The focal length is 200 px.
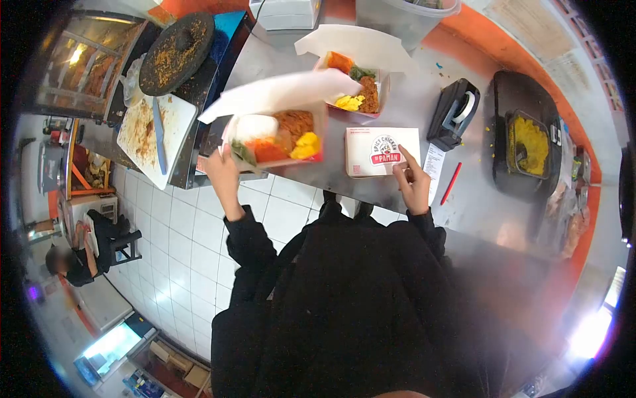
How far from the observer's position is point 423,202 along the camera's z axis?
35.2 centimetres

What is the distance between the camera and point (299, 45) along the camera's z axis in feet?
1.23

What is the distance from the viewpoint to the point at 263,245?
37.5 cm

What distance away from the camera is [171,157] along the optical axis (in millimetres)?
522

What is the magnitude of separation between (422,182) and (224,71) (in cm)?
63.2

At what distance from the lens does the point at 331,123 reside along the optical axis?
0.51 meters

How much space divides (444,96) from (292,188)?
3.672ft

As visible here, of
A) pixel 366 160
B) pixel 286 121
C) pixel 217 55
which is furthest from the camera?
pixel 217 55

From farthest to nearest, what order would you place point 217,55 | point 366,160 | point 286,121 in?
point 217,55, point 366,160, point 286,121

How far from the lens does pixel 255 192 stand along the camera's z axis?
1.41 meters

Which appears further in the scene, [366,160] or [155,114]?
[155,114]

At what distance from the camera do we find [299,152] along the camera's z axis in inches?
14.73

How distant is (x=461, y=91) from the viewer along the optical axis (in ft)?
1.26

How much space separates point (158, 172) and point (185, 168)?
126 millimetres

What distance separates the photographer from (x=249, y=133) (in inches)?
14.80

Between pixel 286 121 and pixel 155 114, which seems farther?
pixel 155 114

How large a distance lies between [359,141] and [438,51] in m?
0.65

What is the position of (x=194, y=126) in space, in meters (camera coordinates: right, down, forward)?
(-0.405, -0.211, 0.525)

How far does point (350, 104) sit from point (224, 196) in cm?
35.6

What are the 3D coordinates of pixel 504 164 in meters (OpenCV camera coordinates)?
(0.589, -0.095, 0.462)

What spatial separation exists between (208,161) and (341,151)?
33.1cm

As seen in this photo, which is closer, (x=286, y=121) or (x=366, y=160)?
(x=286, y=121)

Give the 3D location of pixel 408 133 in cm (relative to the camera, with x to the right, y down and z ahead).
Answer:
(19.9, -14.1, 43.2)
